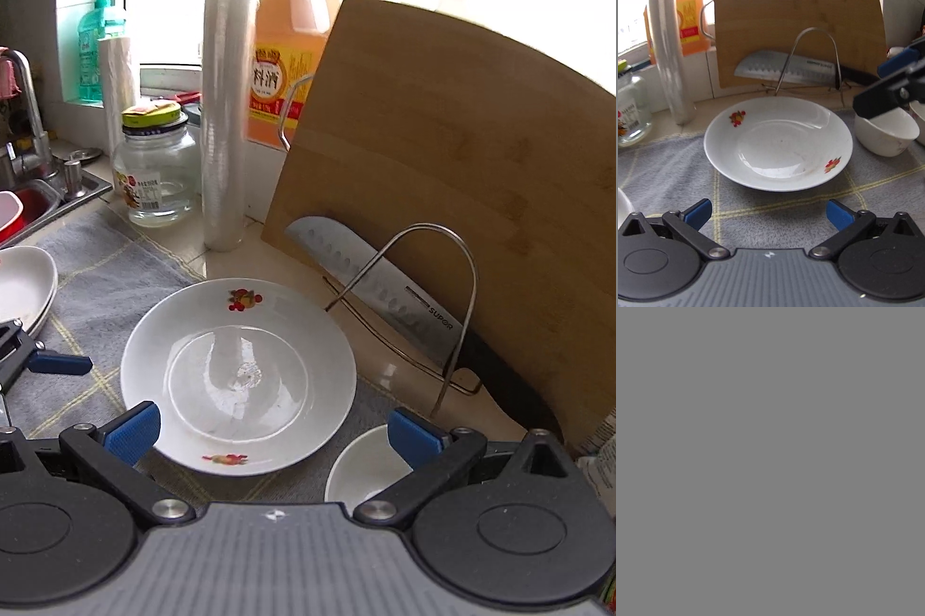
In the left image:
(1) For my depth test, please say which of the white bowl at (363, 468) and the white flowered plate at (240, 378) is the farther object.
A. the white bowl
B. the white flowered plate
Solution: B
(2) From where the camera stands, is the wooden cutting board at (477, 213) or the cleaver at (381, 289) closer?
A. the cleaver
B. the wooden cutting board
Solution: B
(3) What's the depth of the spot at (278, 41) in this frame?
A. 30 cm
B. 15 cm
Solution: A
